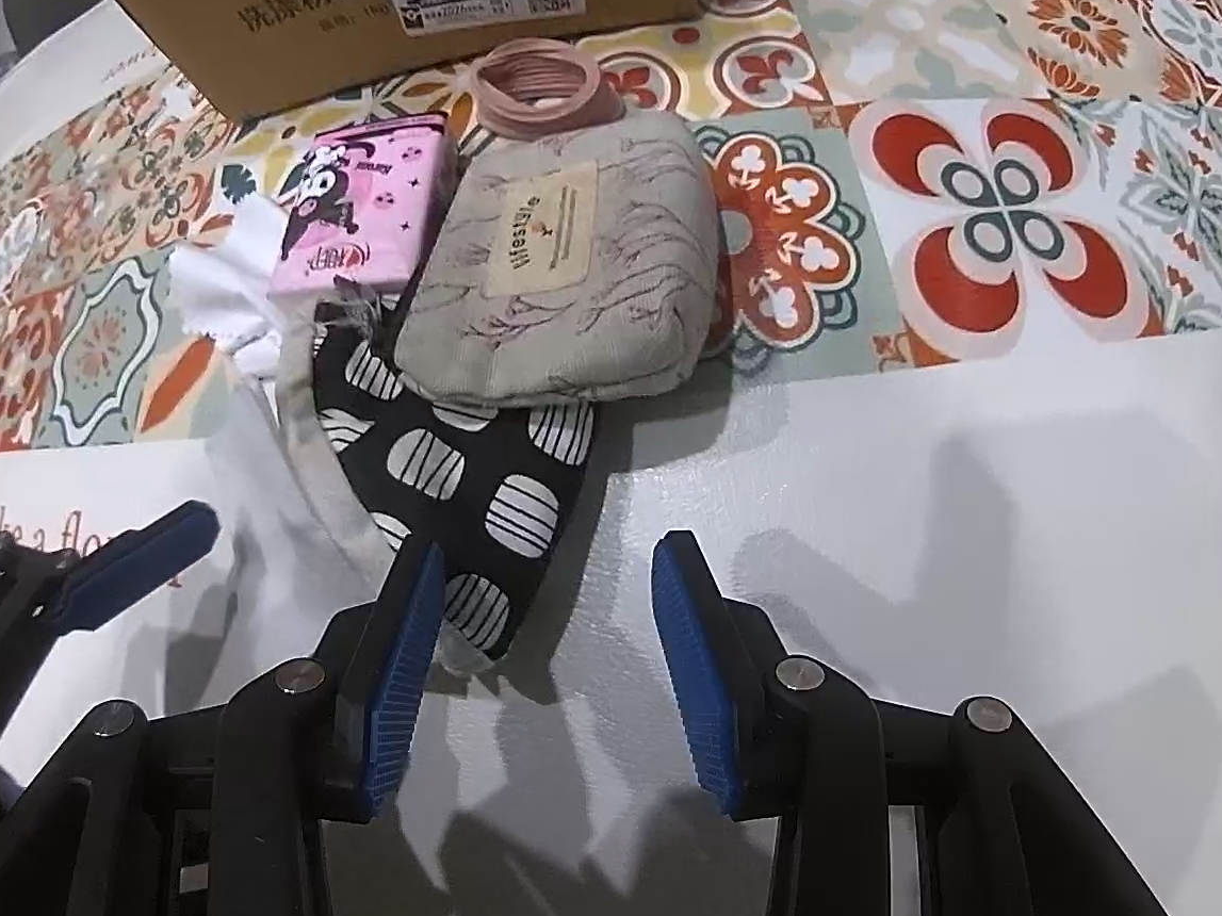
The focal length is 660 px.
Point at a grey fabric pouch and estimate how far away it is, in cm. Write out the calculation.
Location: (568, 276)
Opposite edges: (425, 267), (717, 249)
Size in pixels = sqrt((717 - 425)^2 + (267 - 249)^2) = 293 px
Actual size: about 7.4 cm
Depth = focal length * actual size / size in pixels = 660 * 7.4 / 293 = 16.7 cm
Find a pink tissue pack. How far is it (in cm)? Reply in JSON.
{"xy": [373, 190], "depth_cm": 19.1}
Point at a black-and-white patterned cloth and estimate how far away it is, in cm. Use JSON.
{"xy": [491, 488], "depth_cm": 13.7}
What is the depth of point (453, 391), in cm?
14.3
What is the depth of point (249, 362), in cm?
21.0
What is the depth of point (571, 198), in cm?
17.1
